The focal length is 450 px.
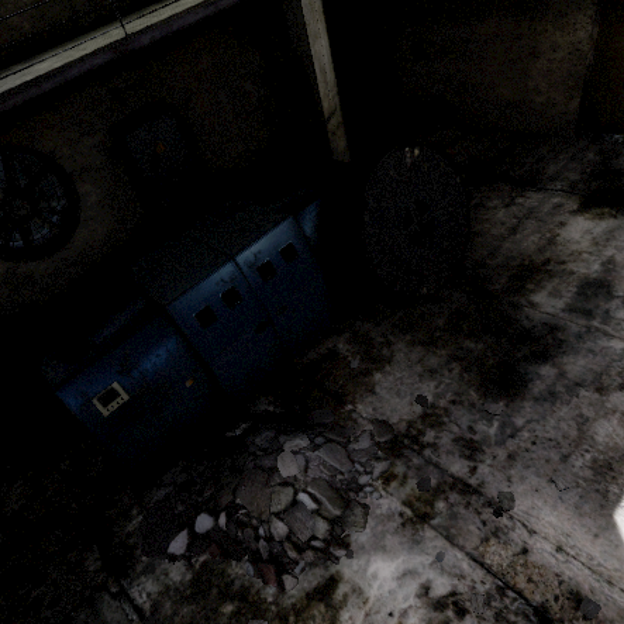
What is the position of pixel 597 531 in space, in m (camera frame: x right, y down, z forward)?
(2.61, 2.04, 4.28)

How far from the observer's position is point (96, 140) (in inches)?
350

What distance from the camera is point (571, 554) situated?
419cm

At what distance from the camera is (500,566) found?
13.8ft

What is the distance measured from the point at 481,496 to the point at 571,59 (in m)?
8.11

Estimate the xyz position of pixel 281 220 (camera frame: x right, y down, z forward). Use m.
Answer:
(-0.44, -1.20, 6.03)

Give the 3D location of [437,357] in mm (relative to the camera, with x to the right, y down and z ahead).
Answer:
(1652, 621, 6149)

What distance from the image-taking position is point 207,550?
4.86m

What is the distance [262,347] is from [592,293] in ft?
14.8

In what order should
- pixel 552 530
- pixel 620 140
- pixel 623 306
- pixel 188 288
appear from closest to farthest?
pixel 552 530, pixel 188 288, pixel 623 306, pixel 620 140

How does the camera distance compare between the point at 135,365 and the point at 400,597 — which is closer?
the point at 400,597

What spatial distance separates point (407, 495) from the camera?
16.0 ft

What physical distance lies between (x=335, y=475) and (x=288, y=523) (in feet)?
2.55

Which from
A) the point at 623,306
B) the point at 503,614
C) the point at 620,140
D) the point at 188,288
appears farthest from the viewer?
the point at 620,140

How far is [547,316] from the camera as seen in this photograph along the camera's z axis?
20.5 feet

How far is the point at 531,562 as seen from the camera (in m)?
4.19

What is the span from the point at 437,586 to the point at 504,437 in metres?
1.78

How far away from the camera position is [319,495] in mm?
4859

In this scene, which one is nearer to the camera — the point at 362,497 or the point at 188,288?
the point at 362,497

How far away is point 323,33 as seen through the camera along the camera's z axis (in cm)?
821

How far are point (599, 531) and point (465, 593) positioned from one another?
53.8 inches

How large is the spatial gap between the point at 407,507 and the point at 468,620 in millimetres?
1088

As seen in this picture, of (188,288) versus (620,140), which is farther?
(620,140)
